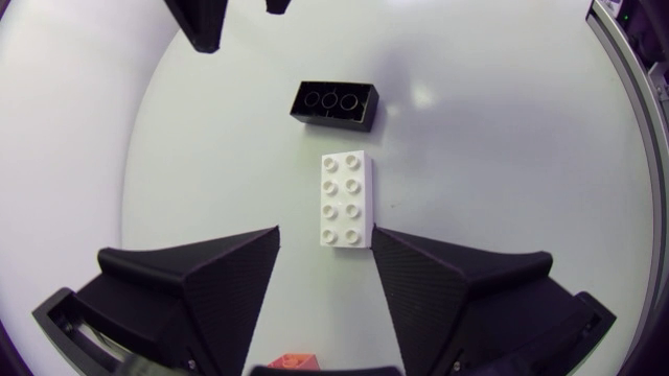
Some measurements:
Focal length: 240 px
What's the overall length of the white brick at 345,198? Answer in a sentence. I make the white brick at 345,198 about 7 cm.
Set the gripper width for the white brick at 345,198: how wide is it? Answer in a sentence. I'd say 4 cm.
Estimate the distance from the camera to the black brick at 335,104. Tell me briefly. Around 17 cm.
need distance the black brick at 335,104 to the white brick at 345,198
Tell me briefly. About 7 cm.
